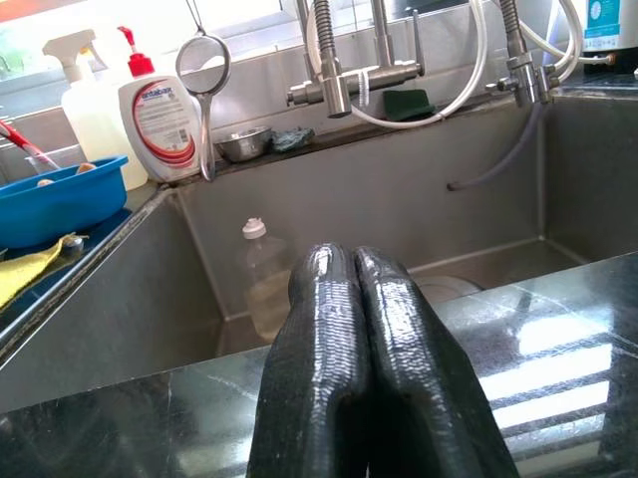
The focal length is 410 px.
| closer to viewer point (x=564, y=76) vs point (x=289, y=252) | point (x=564, y=76) |
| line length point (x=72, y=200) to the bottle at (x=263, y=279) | 9.3 in |
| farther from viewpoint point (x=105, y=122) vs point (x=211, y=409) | point (x=105, y=122) |
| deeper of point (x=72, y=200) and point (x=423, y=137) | point (x=423, y=137) |
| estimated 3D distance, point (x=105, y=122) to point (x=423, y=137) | 16.9 in |
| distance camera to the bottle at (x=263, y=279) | 20.6 in |
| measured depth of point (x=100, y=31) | 19.7 in |
